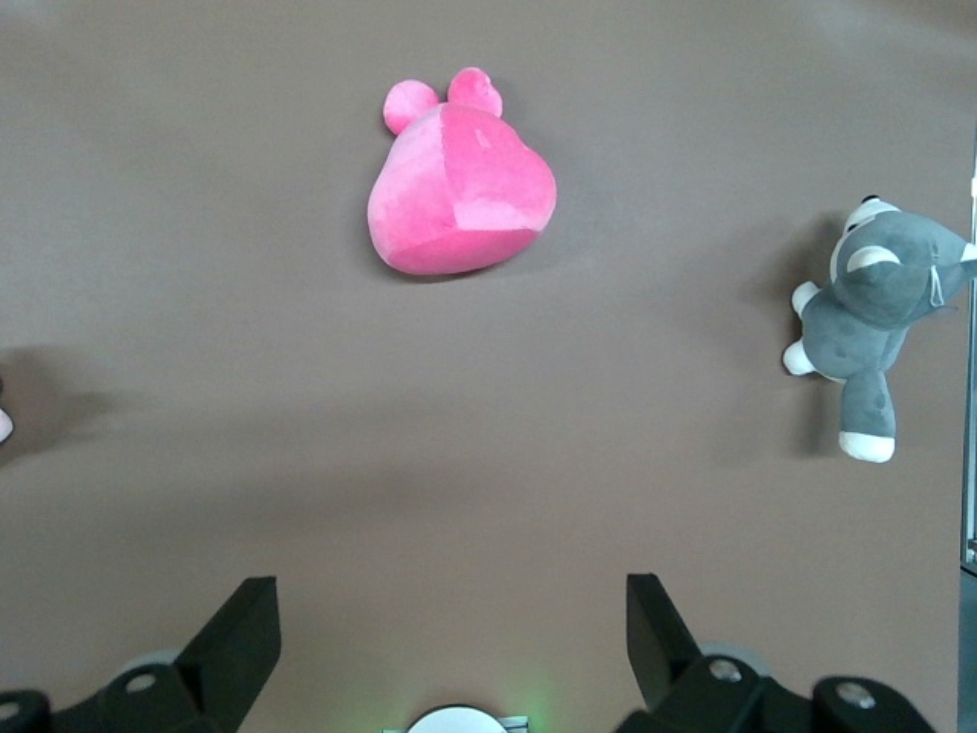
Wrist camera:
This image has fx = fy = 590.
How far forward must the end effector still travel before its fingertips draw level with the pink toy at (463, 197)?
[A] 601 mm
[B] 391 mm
B
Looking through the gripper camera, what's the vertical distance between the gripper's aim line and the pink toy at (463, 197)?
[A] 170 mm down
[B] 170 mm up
B
